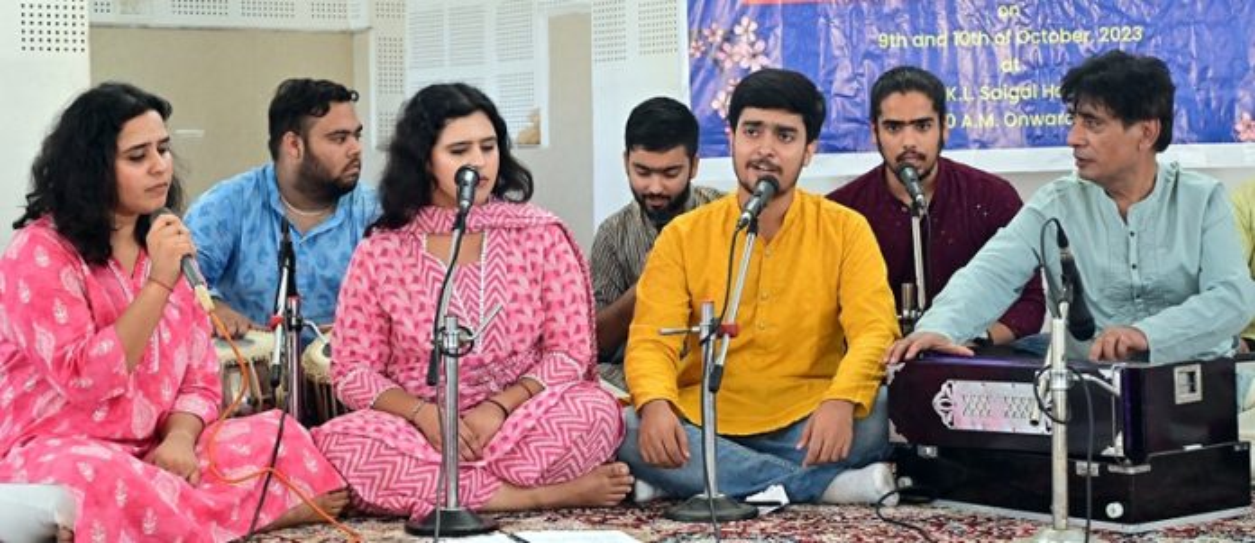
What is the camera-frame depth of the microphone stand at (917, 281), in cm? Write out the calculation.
Edges: (916, 206), (911, 330)
True span across the line of sight: about 34.4 cm
Span in the image = sqrt((916 - 911)^2 + (330 - 206)^2) = 124 px
Focal length: about 2040 px
Distance = focal length * true span / span in the image = 2040 * 34.4 / 124 = 565.9 cm
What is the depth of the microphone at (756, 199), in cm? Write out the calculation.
Edges: (773, 176), (742, 229)
True span across the line of sight: about 14.4 cm
Span in the image = sqrt((773 - 742)^2 + (229 - 176)^2) = 61 px
Distance = focal length * true span / span in the image = 2040 * 14.4 / 61 = 481.6 cm
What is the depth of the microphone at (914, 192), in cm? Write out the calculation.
Edges: (904, 163), (922, 214)
True span across the line of sight: about 14.5 cm
Span in the image = sqrt((922 - 904)^2 + (214 - 163)^2) = 54 px
Distance = focal length * true span / span in the image = 2040 * 14.5 / 54 = 547.8 cm
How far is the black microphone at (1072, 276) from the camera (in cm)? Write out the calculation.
Edges: (1057, 229), (1088, 340)
True span across the line of sight: about 26.7 cm
Span in the image = sqrt((1088 - 1057)^2 + (340 - 229)^2) = 115 px
Distance = focal length * true span / span in the image = 2040 * 26.7 / 115 = 473.6 cm
